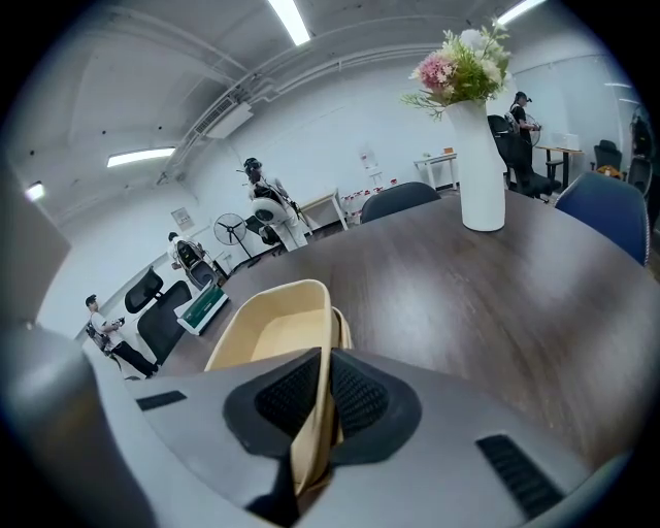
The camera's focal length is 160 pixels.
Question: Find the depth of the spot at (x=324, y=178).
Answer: That's 2.701 meters.

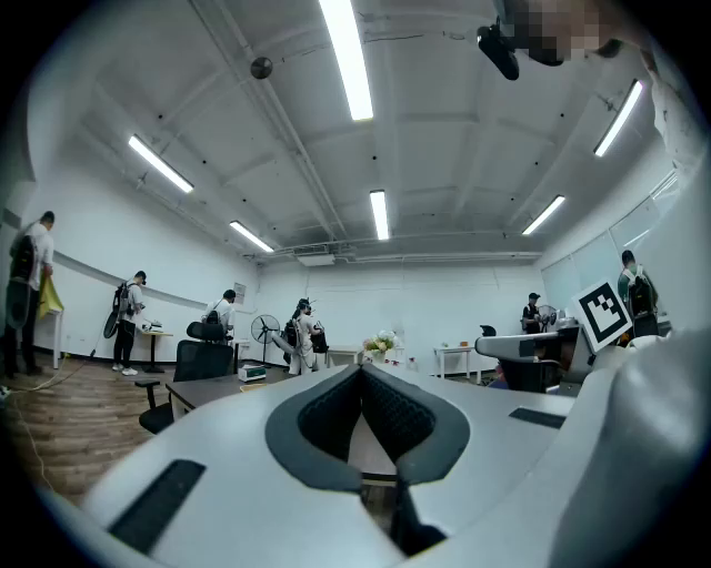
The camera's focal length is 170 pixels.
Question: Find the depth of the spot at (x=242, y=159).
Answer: That's 1.943 meters.

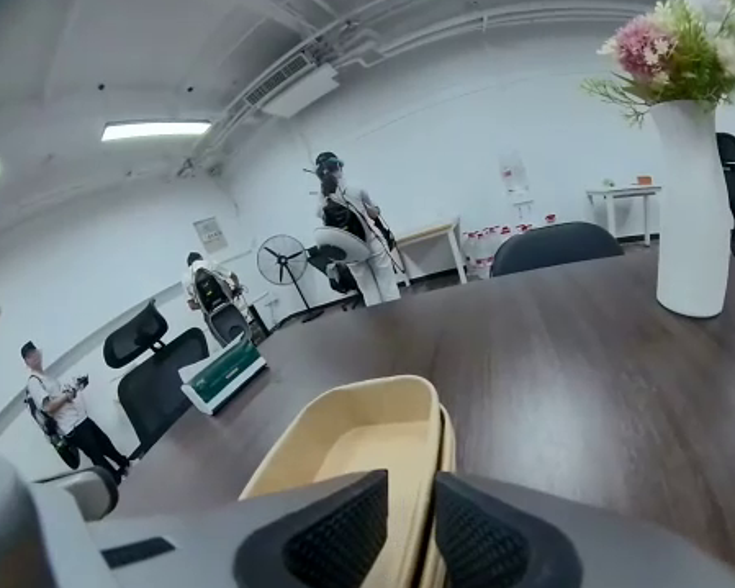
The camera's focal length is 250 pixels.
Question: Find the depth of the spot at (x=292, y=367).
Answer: That's 0.457 meters.

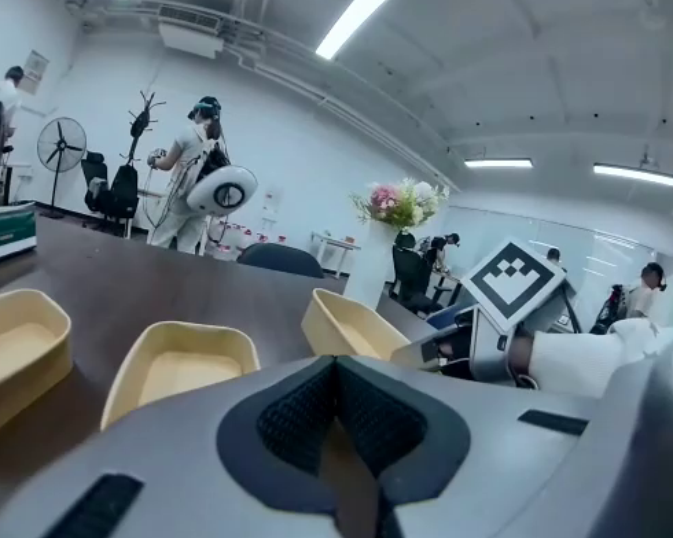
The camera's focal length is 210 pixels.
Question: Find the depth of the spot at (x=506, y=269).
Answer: That's 0.143 meters.

